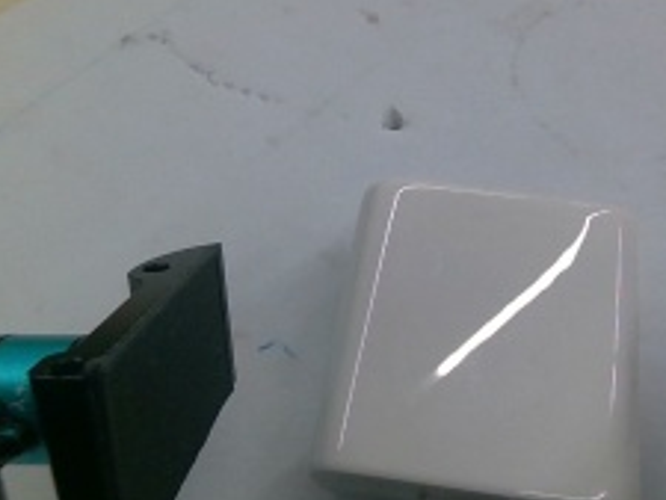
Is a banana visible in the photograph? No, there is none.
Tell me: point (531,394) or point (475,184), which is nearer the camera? point (531,394)
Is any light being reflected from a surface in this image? Yes, a bright streak of light is reflected from a glossy surface.
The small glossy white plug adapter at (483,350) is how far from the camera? about 9.7 centimeters
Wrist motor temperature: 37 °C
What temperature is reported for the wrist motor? The reported wrist motor temperature is 37 °C.
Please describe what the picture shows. The picture shows a glossy white object with rounded corners resting on a pale, marked surface, with a black gripper finger attached to a teal part at the left.
